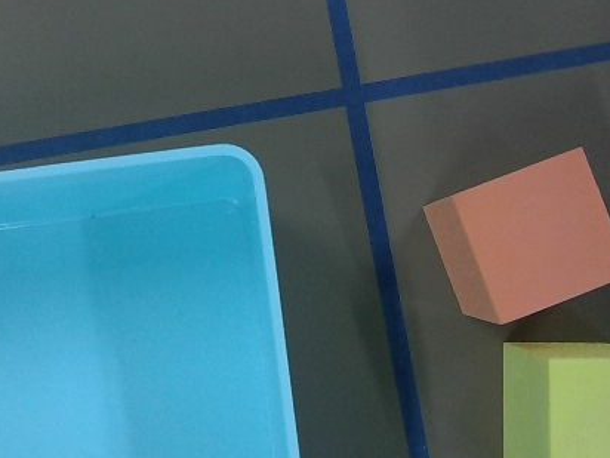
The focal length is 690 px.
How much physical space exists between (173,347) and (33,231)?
3.72 inches

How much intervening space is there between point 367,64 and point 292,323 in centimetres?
14.3

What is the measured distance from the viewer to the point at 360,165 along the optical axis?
365mm

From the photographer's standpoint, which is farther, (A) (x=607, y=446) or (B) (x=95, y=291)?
(B) (x=95, y=291)

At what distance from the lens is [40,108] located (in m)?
0.356

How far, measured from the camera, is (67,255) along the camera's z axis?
35.2cm

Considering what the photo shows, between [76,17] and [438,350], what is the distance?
25.9 centimetres

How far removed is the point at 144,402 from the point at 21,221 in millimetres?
112

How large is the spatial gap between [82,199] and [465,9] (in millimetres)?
222

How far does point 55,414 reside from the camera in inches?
13.72

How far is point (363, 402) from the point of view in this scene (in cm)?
36.1

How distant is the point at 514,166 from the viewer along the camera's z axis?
369 mm

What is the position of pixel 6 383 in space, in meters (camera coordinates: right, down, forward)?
(-0.154, 0.079, 0.348)

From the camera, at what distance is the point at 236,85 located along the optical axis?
14.26 inches

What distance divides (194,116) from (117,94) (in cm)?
4.2

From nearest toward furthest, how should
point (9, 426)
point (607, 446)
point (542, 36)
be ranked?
point (607, 446) → point (9, 426) → point (542, 36)

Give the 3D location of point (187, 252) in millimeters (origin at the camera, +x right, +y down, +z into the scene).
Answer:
(-61, 12, 356)

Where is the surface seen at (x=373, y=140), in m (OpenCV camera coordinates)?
(0.036, -0.047, 0.366)

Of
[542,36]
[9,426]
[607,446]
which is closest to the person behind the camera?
[607,446]

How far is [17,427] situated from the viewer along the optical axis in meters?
0.347

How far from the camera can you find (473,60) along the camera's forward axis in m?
0.370

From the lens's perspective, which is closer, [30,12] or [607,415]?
[607,415]

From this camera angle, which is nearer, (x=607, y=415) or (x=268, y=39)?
(x=607, y=415)
